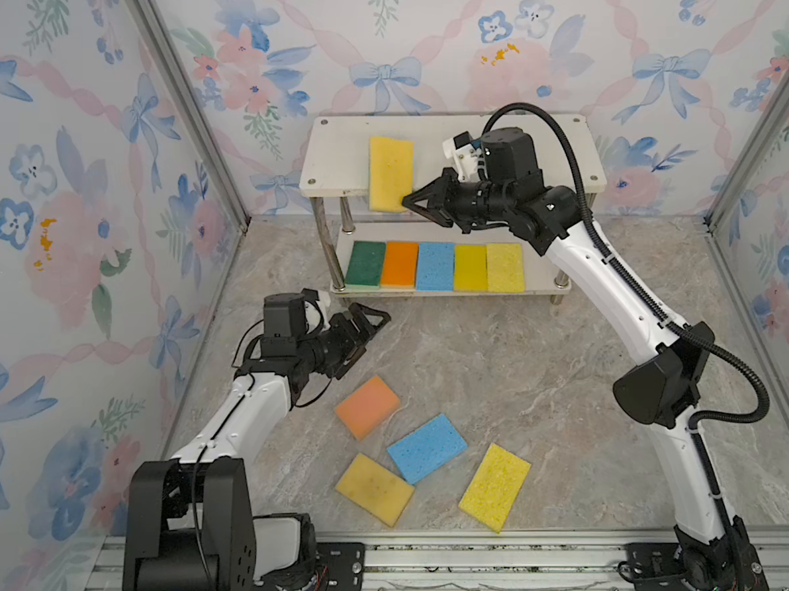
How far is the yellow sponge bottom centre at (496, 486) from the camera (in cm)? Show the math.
Real span ≈ 7.9 cm
Opposite edges: (474, 474), (517, 498)
Span in the image = sqrt((517 - 474)^2 + (498 - 474)^2) = 49 px
Focal length ≈ 490 px
Distance = focal length * real span / span in the image = 490 * 7.9 / 49 = 79.0 cm
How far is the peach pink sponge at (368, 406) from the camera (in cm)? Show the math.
Real span ≈ 10.3 cm
Opposite edges: (347, 427), (389, 385)
Span in the image = sqrt((389 - 347)^2 + (427 - 385)^2) = 59 px
Distance = focal length * real span / span in the image = 490 * 10.3 / 59 = 85.5 cm
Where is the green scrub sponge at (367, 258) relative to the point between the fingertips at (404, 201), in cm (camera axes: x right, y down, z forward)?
-10.2, 8.4, 25.9
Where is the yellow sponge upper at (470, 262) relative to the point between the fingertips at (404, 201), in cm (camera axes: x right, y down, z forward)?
11.4, 9.1, 25.8
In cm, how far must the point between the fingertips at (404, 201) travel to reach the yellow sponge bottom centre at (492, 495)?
50.1
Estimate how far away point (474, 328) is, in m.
1.028
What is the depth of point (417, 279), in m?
1.014
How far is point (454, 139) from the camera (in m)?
0.768
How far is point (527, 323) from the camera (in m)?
1.041
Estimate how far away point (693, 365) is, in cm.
58.2
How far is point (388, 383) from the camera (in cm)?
93.7
